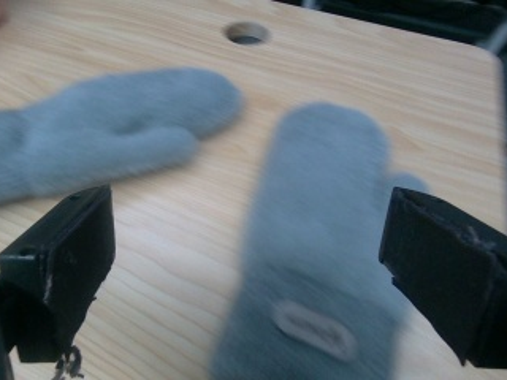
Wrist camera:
Versus the grey fluffy mitten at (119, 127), is the small pale label closer or farther in camera depth?
Answer: Closer
quick one: does the grey fluffy mitten move right or left to get to the small pale label?
Answer: Right
Measured from the grey fluffy mitten, is the small pale label up or down in the camera frame?
Answer: Down
Would the small pale label turn out too wide for fingers spreading to 2.6 cm?
Answer: No
